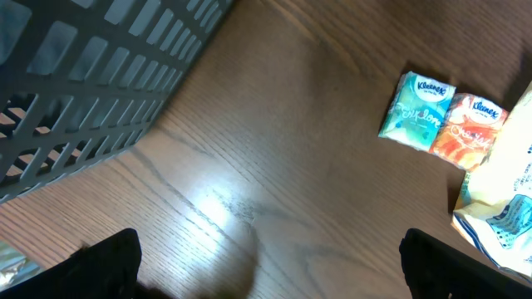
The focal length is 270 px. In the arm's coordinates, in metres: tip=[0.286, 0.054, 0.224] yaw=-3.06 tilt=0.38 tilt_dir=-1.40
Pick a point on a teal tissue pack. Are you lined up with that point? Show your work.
Teal tissue pack: at (414, 120)
Going straight down, the gripper lands at: (274, 163)
Offset right in the image ≈ 0.149 m
Offset up in the image ≈ 0.052 m
Image right, in the arm's axes = (cos(yaw), sin(yaw)) = (cos(-3.06), sin(-3.06)) = (-0.997, -0.082)
Image up, in the arm's axes = (-sin(yaw), cos(yaw)) = (0.082, -0.997)
Move = offset right × image right + offset up × image up = 0.149 × (-0.997, -0.082) + 0.052 × (0.082, -0.997) = (-0.144, -0.064) m
Target = tip + move = (0.286, 0.054) + (-0.144, -0.064) = (0.142, -0.010) m
Length of the move = √((-0.144)² + (-0.064)²) = 0.158 m
Lined up (within 0.02 m)? 0.158 ≥ 0.02, so no
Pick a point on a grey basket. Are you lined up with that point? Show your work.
Grey basket: at (98, 55)
Going straight down, the gripper lands at: (274, 163)
Offset right in the image ≈ -0.099 m
Offset up in the image ≈ 0.083 m
Image right, in the arm's axes = (cos(yaw), sin(yaw)) = (cos(-3.06), sin(-3.06)) = (-0.997, -0.082)
Image up, in the arm's axes = (-sin(yaw), cos(yaw)) = (0.082, -0.997)
Move = offset right × image right + offset up × image up = -0.099 × (-0.997, -0.082) + 0.083 × (0.082, -0.997) = (0.106, -0.075) m
Target = tip + move = (0.286, 0.054) + (0.106, -0.075) = (0.392, -0.021) m
Length of the move = √(0.106² + (-0.075)²) = 0.130 m
Lined up (within 0.02 m)? 0.130 ≥ 0.02, so no
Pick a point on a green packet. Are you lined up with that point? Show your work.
Green packet: at (19, 268)
Going straight down, the gripper lands at: (274, 163)
Offset right in the image ≈ -0.344 m
Offset up in the image ≈ -0.150 m
Image right, in the arm's axes = (cos(yaw), sin(yaw)) = (cos(-3.06), sin(-3.06)) = (-0.997, -0.082)
Image up, in the arm's axes = (-sin(yaw), cos(yaw)) = (0.082, -0.997)
Move = offset right × image right + offset up × image up = -0.344 × (-0.997, -0.082) + (-0.150) × (0.082, -0.997) = (0.331, 0.178) m
Target = tip + move = (0.286, 0.054) + (0.331, 0.178) = (0.617, 0.232) m
Length of the move = √(0.331² + 0.178²) = 0.376 m
Lined up (within 0.02 m)? 0.376 ≥ 0.02, so no
